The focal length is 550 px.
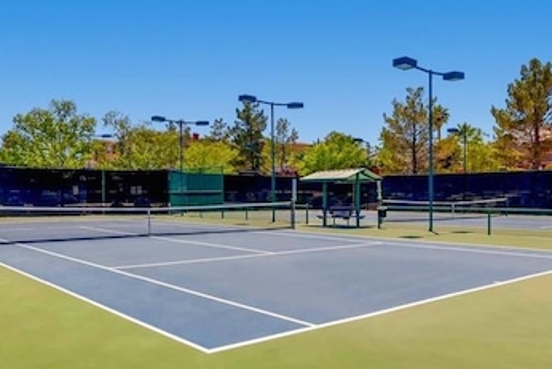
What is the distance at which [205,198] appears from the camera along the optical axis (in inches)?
1146

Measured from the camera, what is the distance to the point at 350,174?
20.6 m

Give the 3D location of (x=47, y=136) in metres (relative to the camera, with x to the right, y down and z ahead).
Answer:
(-19.10, -3.99, 45.92)

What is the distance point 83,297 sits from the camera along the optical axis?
7062 millimetres

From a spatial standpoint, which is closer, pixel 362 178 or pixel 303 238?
pixel 303 238

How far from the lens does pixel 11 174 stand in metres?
27.1

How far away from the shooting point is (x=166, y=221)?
24.4m

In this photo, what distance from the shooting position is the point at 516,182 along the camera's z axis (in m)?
27.2

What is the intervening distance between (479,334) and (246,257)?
6.49m

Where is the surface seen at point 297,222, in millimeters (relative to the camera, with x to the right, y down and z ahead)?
(908, 1610, 23008)

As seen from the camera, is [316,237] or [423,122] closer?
[316,237]

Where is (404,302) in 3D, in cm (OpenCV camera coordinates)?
(156, 144, 667)

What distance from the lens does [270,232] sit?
18043 mm

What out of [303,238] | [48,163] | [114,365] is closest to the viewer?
[114,365]

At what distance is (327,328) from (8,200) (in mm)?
25446

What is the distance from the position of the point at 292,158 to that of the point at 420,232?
50.9m

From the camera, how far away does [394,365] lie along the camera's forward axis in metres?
4.35

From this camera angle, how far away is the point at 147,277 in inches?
341

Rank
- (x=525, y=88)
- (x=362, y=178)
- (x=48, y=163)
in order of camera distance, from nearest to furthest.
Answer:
(x=362, y=178) → (x=525, y=88) → (x=48, y=163)

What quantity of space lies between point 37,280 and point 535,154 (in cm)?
3661

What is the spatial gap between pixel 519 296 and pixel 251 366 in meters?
4.31

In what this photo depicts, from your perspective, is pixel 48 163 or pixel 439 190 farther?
pixel 48 163

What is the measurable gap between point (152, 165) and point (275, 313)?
146 ft
